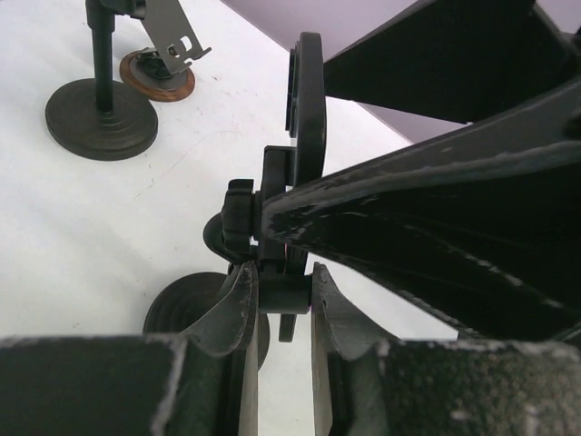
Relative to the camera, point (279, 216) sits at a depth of 10.2 centimeters.
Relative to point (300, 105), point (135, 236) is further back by 24.1 centimeters.
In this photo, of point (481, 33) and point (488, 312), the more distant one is point (481, 33).
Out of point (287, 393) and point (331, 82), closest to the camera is point (287, 393).
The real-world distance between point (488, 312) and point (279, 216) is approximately 6.1 centimeters.
